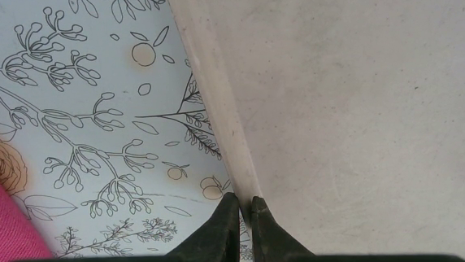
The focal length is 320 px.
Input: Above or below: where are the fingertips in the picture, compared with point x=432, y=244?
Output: above
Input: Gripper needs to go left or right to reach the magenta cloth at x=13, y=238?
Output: left
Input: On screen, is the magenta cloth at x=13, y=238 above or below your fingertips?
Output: below
